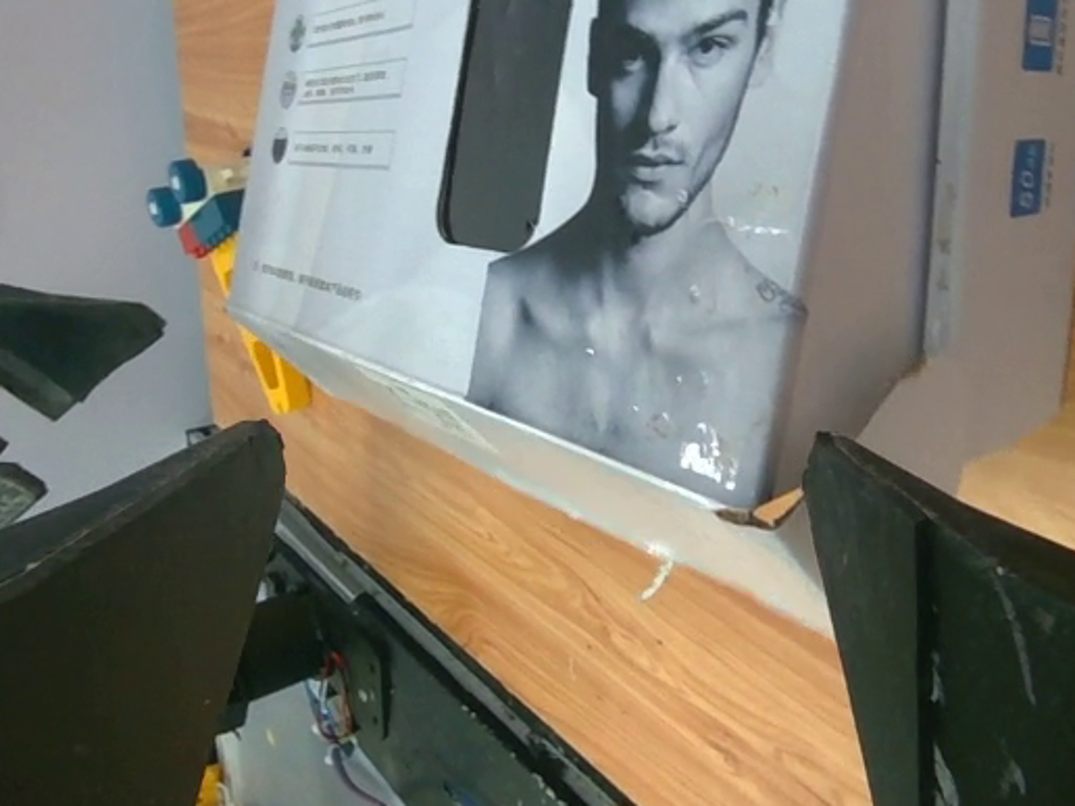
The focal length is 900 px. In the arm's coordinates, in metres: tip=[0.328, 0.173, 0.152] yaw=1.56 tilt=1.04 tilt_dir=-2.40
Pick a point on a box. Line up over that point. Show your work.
Box: pixel (680, 90)
Where the gripper would land: (670, 410)
Error right in the image ≈ -0.011 m
Error up in the image ≈ 0.060 m
Image right, in the arm's axes = (cos(yaw), sin(yaw)) = (cos(1.56), sin(1.56)) = (0.011, 1.000)
Image up, in the arm's axes = (-sin(yaw), cos(yaw)) = (-1.000, 0.011)
Move = error right × image right + error up × image up = -0.011 × (0.011, 1.000) + 0.060 × (-1.000, 0.011) = (-0.060, -0.010) m
New position = tip + move = (0.328, 0.173) + (-0.060, -0.010) = (0.268, 0.163) m
Length of the move = √((-0.060)² + (-0.010)²) = 0.061 m
Lined up before the move (within 0.02 m)? 0.061 ≥ 0.02, so no
